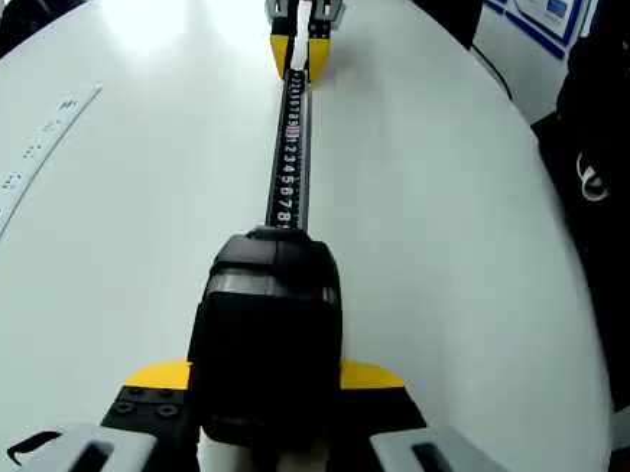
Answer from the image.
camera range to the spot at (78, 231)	7 in
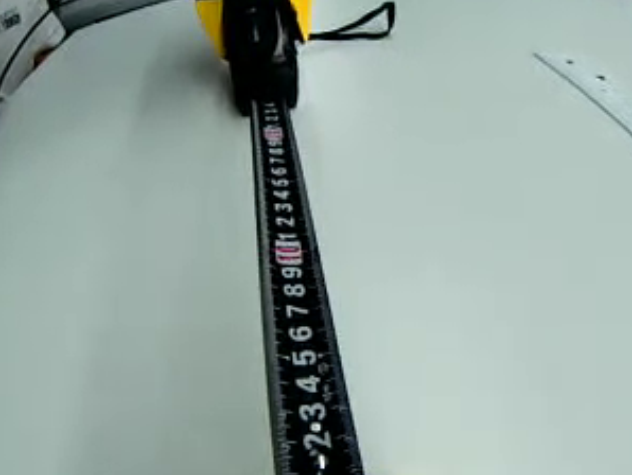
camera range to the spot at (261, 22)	10 in
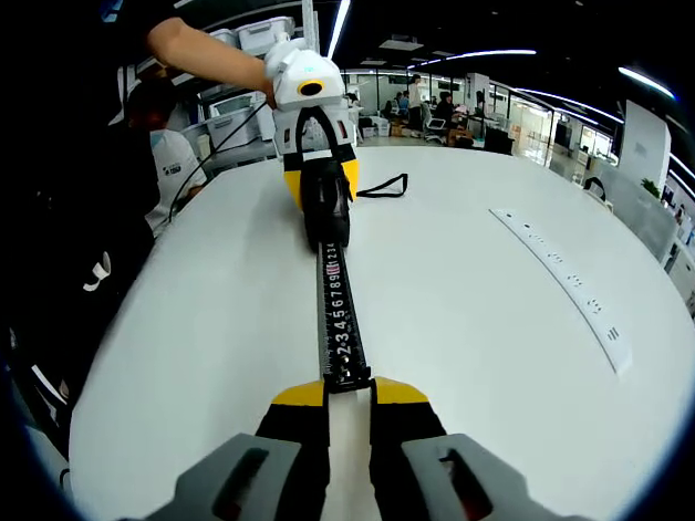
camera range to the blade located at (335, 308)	6 in
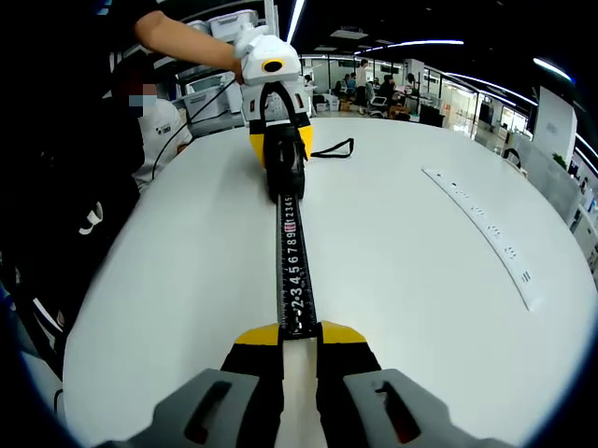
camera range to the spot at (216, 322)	5 in
